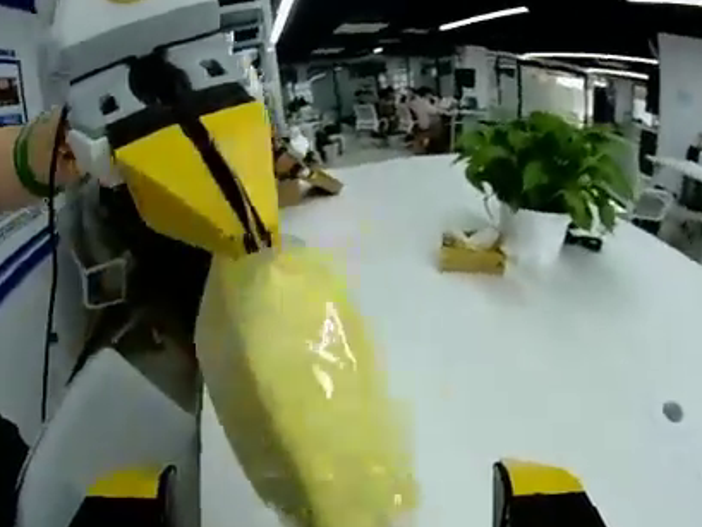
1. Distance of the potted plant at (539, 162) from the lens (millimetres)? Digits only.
565
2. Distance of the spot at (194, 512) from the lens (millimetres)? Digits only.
312
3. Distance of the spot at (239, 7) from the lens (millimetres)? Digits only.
1677
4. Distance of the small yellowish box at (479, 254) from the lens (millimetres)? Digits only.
674
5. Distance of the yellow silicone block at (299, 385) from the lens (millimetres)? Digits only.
74
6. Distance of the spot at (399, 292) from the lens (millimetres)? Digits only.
657
